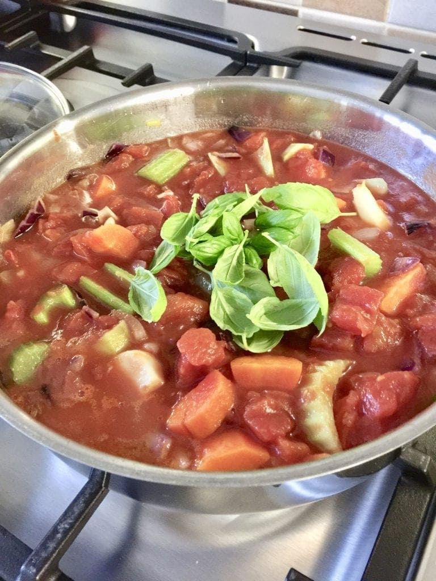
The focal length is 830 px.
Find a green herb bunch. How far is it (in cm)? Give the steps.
Pixel: (245, 259)
Endpoints: (130, 290), (339, 214)
Size in pixels = √((339 − 130)² + (290 − 214)²) = 222 px
Physical size ≈ 11.6 cm
Depth = focal length × physical size / size in pixels = 830 × 11.6 / 222 = 43.4 cm
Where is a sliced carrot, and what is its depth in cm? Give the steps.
Pixel: (232, 453)
Endpoints: (201, 454), (267, 451)
Size in pixels = √((267 − 201)² + (454 − 451)²) = 66 px
Physical size ≈ 3.1 cm
Depth = focal length × physical size / size in pixels = 830 × 3.1 / 66 = 39.0 cm
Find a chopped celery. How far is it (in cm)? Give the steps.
Pixel: (104, 295)
Endpoints: (79, 280), (132, 313)
Size in pixels = √((132 − 79)² + (313 − 280)²) = 62 px
Physical size ≈ 3.5 cm
Depth = focal length × physical size / size in pixels = 830 × 3.5 / 62 = 46.9 cm
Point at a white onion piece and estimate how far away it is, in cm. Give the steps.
Pixel: (369, 208)
Endpoints: (355, 188), (385, 229)
Size in pixels = √((385 − 355)² + (229 − 188)²) = 51 px
Physical size ≈ 3.2 cm
Depth = focal length × physical size / size in pixels = 830 × 3.2 / 51 = 52.1 cm
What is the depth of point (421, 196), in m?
0.54
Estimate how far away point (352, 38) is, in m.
0.69
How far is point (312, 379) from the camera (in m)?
0.42
